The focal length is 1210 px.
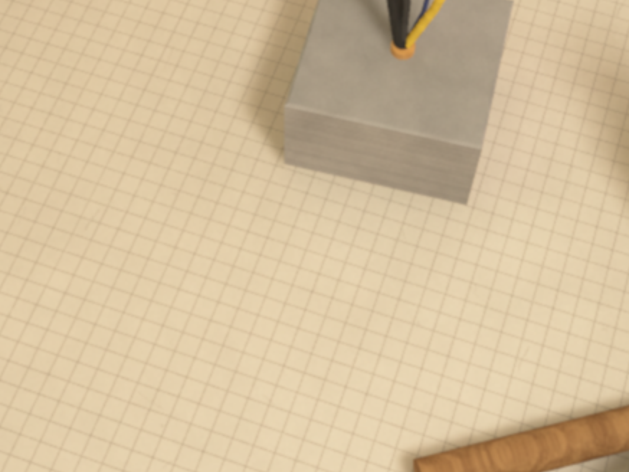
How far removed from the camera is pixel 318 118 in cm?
71.9

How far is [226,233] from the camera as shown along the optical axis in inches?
29.65

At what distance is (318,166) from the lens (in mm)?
767

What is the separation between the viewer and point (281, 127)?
79.1 cm

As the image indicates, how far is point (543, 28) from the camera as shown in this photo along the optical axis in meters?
0.83

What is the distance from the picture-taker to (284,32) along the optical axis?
827mm

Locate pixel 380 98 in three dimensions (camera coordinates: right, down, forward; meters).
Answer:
(0.039, -0.082, 0.718)

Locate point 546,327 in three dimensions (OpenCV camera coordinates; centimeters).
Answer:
(13.9, 5.5, 72.9)

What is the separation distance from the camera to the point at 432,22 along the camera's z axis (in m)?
0.75

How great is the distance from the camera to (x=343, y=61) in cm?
73.0

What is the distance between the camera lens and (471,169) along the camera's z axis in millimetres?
726
